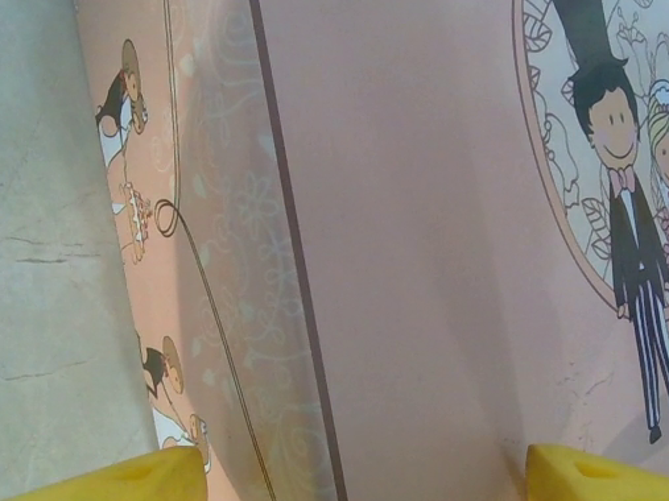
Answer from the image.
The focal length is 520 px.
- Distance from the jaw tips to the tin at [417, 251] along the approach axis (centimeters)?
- 0.8 cm
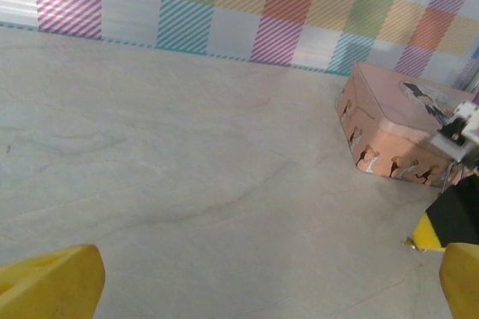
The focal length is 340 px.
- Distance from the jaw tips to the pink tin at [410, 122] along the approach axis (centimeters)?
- 32.1 cm
